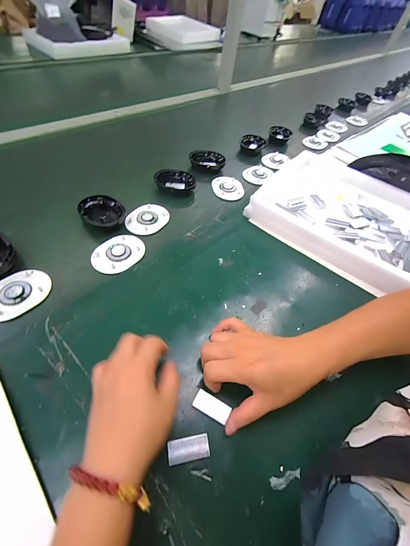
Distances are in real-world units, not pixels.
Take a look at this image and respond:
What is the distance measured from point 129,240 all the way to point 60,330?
0.18m

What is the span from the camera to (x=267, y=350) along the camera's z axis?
27.1 centimetres

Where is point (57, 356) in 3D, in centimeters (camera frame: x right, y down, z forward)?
(-18.1, 10.2, 29.8)

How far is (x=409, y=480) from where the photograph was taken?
0.490 feet

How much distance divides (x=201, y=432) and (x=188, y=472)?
36 millimetres

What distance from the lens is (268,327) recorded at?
13.87 inches

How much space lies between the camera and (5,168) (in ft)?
1.98

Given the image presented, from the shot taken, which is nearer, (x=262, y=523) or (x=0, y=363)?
(x=262, y=523)

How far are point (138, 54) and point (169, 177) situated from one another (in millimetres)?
977

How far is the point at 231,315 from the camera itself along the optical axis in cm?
35.9

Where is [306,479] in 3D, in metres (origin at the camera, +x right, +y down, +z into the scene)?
(0.104, 0.212, 0.249)

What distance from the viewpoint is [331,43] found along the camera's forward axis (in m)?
1.97

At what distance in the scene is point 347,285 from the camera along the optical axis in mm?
418

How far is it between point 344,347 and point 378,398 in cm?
9.9

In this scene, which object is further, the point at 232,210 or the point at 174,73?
the point at 174,73

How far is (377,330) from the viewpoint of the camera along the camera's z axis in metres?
0.29

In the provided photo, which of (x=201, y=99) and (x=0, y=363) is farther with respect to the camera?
(x=201, y=99)

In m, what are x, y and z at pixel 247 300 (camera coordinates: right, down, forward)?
(0.066, 0.043, 0.379)

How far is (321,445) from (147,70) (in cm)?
146.2

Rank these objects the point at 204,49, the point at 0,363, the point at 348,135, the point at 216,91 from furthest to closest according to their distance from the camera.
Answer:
1. the point at 204,49
2. the point at 216,91
3. the point at 348,135
4. the point at 0,363

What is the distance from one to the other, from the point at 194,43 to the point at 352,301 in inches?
62.04

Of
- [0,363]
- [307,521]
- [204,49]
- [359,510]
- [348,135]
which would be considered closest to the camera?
[359,510]

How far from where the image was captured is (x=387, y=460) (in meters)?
0.17
